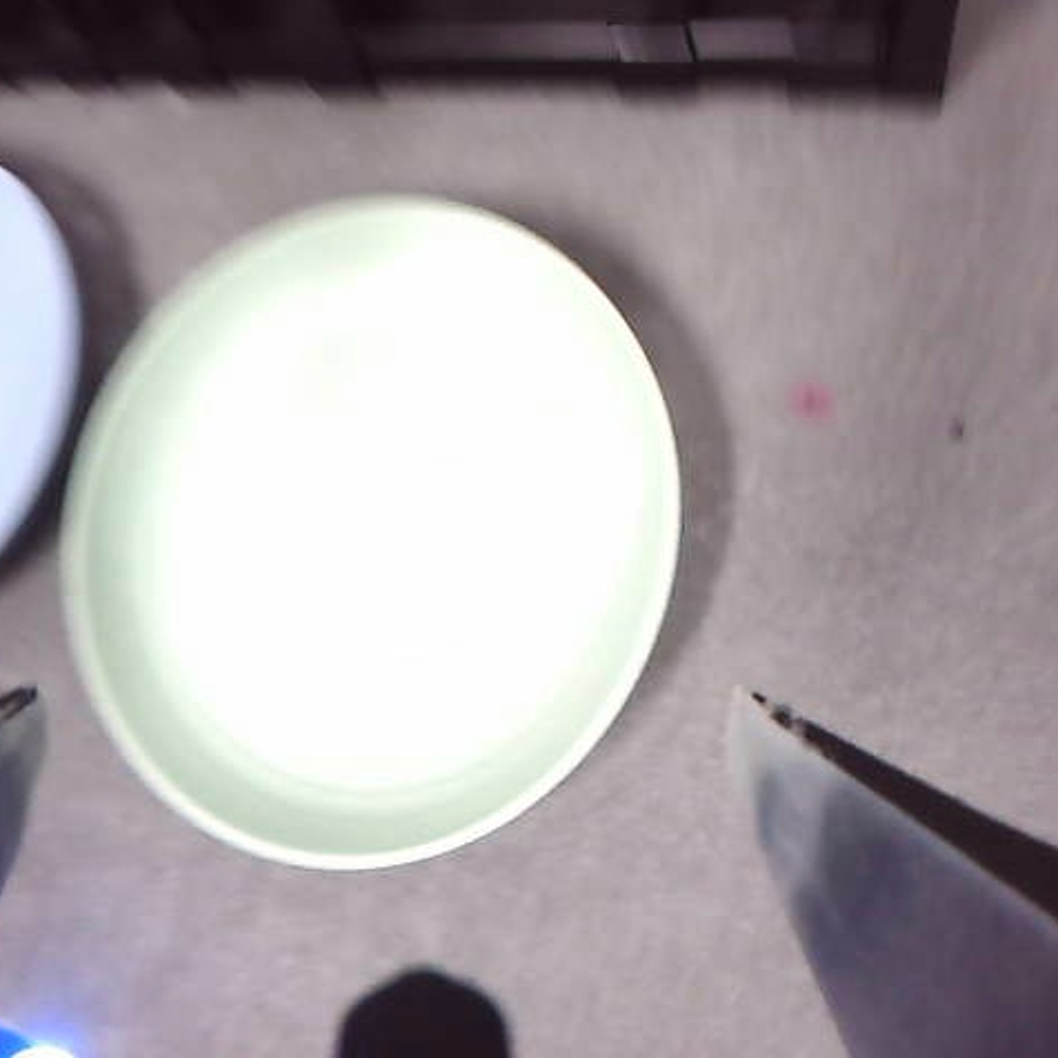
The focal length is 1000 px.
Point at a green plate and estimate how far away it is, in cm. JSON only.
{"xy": [372, 530], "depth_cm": 32.3}
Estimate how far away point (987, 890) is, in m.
0.086
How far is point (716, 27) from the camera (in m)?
0.290
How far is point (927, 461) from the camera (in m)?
0.264
